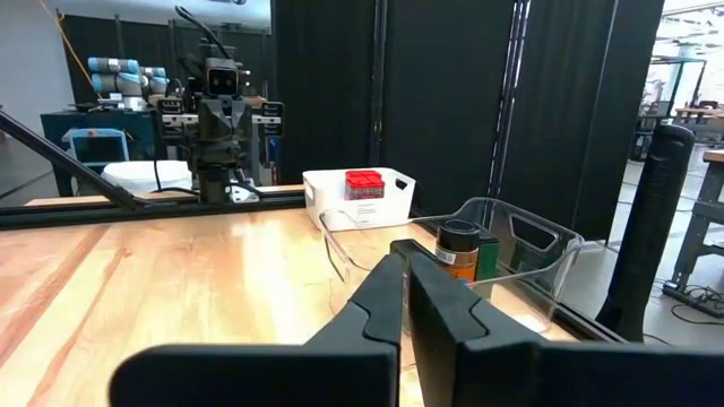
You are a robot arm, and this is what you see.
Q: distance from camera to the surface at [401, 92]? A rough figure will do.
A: 1.4 metres
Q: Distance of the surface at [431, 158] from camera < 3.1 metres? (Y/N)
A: Y
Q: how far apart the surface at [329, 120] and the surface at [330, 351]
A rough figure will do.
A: 1.6 metres
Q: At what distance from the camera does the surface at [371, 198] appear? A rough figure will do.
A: 0.7 metres
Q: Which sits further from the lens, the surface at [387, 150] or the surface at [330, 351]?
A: the surface at [387, 150]
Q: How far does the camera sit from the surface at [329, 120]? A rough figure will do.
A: 1.5 metres
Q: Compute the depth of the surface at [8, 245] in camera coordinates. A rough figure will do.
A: 0.6 metres
